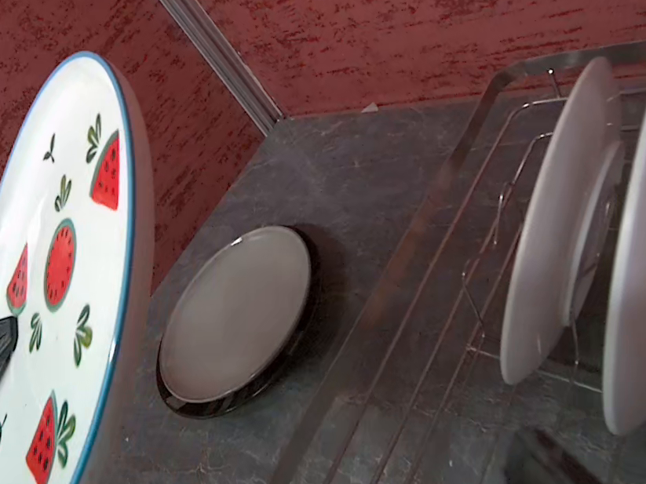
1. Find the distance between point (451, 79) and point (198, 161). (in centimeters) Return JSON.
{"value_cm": 41.7}
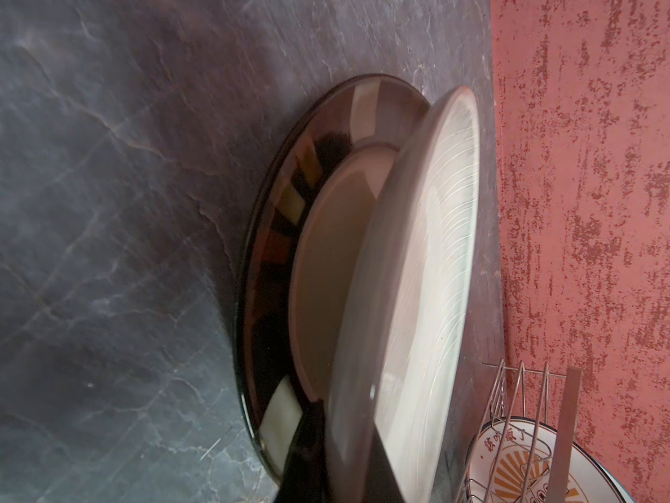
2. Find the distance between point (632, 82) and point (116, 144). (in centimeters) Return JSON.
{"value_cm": 47.5}
